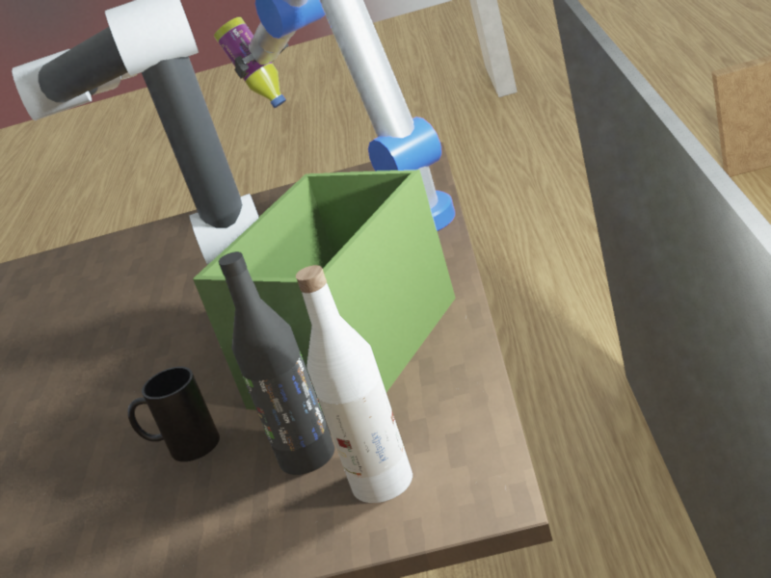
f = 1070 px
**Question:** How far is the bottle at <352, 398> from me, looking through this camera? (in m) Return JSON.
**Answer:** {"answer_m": 1.20}

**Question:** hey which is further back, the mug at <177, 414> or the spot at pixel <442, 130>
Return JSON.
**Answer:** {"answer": "spot at pixel <442, 130>"}

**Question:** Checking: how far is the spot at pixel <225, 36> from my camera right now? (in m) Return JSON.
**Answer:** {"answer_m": 2.12}

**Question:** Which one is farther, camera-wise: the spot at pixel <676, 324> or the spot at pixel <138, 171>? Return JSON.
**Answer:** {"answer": "spot at pixel <138, 171>"}

